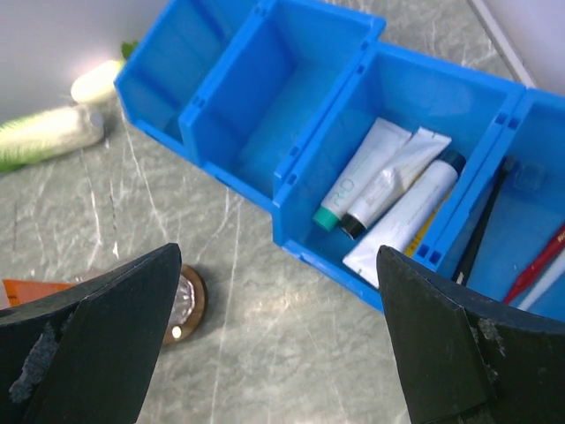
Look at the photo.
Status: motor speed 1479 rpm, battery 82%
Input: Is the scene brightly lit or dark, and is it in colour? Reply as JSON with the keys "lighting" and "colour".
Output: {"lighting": "bright", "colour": true}
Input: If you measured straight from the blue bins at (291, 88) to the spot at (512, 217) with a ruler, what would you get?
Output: Around 0.332 metres.
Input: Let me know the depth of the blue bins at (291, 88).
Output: Around 0.510 metres.
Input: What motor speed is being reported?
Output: The reported motor speed is 1479 rpm.
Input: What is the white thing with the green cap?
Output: It looks like a squeeze tube, such as a tube of toothpaste.
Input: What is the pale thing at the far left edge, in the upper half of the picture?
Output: It looks like a white vegetable with a green end, such as a napa cabbage or a daikon radish.
